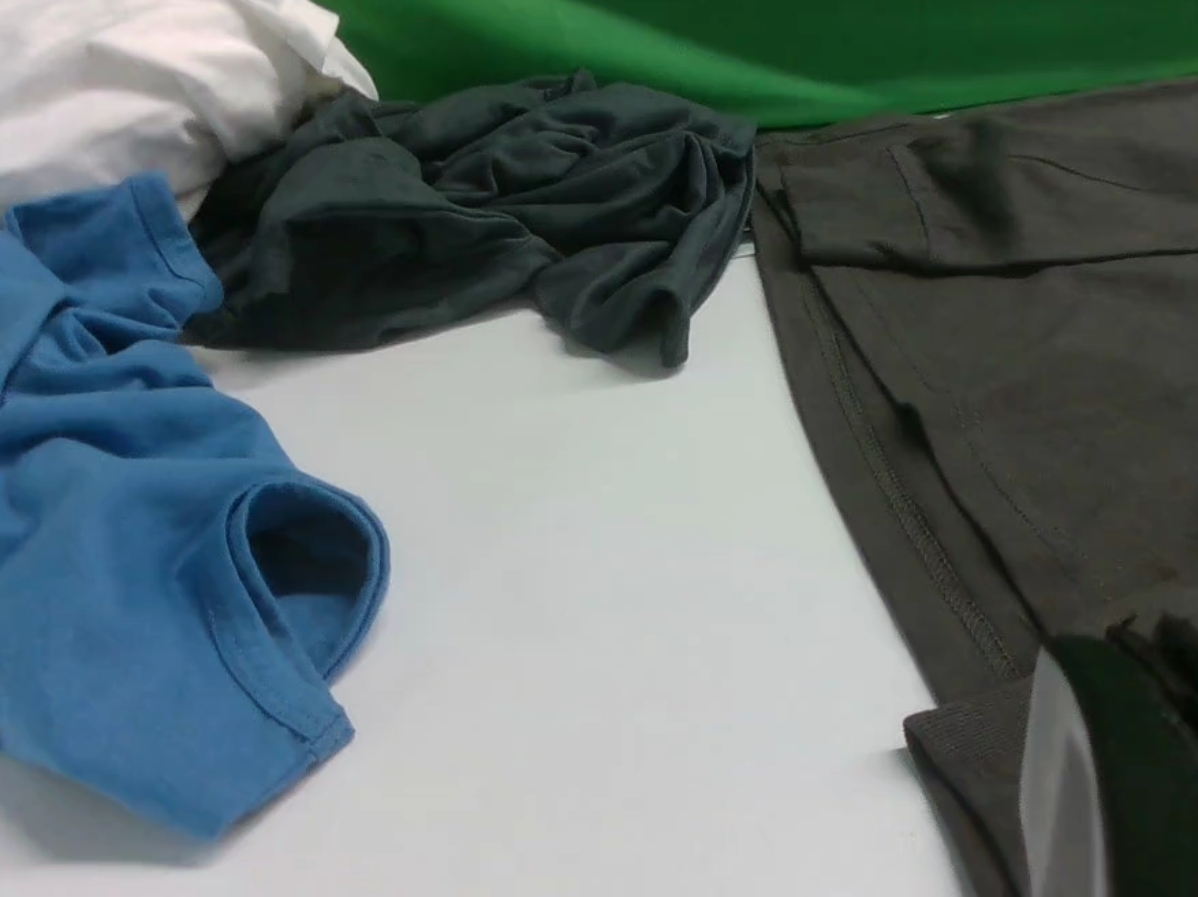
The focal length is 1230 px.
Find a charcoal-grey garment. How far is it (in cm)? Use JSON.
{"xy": [553, 189], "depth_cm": 53.1}
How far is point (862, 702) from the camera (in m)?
0.325
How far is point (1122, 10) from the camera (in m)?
0.626
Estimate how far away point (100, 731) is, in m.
0.306
